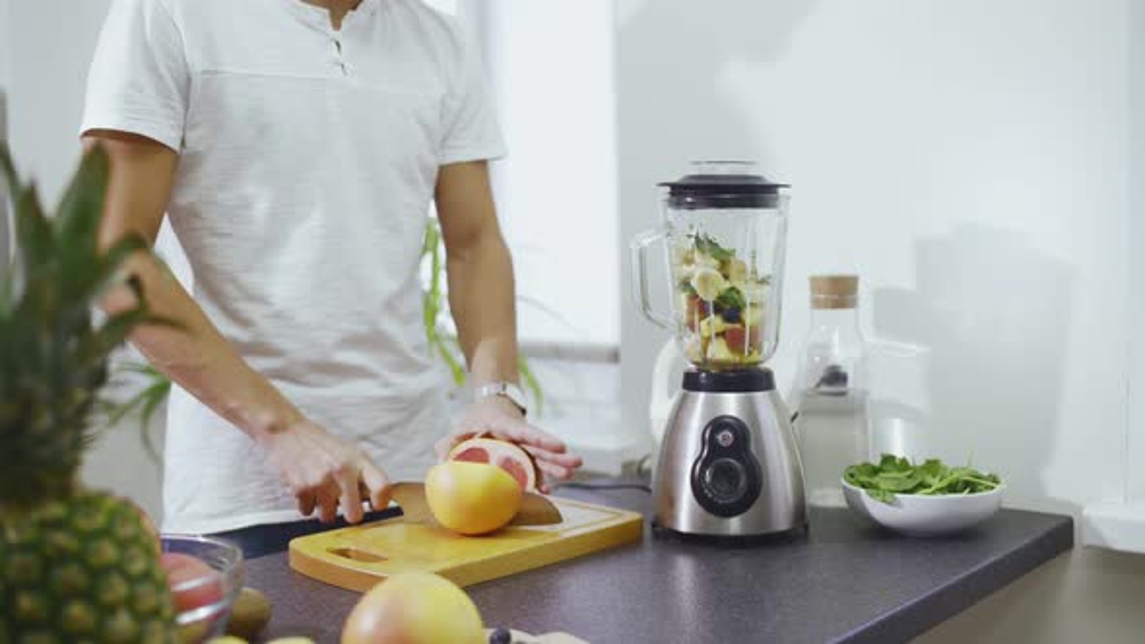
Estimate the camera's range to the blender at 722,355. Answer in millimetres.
2111 millimetres
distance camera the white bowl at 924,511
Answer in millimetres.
2038 millimetres
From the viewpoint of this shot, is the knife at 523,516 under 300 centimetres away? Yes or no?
Yes
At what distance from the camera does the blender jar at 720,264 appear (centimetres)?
213.0 centimetres
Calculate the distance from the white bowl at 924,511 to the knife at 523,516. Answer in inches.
16.9 inches
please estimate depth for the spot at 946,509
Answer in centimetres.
203.8 centimetres
